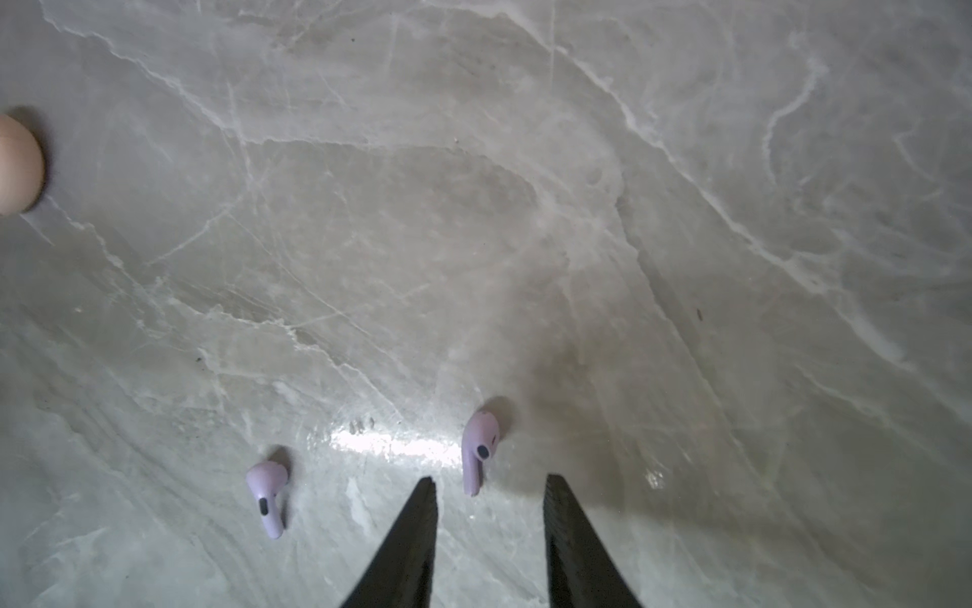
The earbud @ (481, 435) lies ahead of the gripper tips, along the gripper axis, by 3.2 cm.
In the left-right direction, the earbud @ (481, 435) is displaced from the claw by 0.2 cm left.
